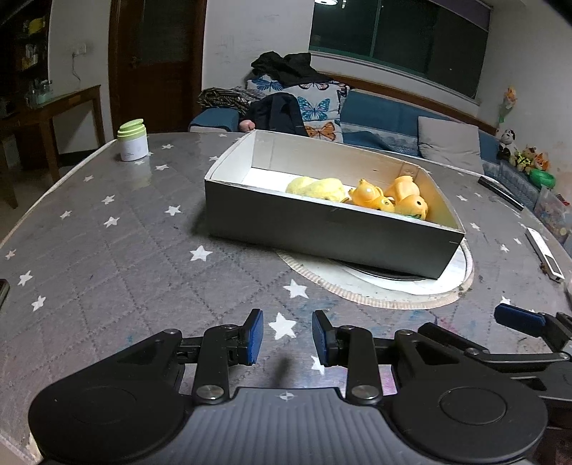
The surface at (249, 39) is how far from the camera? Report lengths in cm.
It's roughly 146.9 centimeters from the lens.
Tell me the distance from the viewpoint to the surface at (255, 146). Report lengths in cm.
It's about 39.7 centimeters away.
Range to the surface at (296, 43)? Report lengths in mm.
The surface at (296, 43) sits about 1504 millimeters away.
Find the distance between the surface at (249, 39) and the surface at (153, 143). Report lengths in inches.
63.1 inches
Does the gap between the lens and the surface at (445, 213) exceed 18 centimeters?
Yes
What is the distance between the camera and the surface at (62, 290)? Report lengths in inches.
Estimated at 8.0 inches.
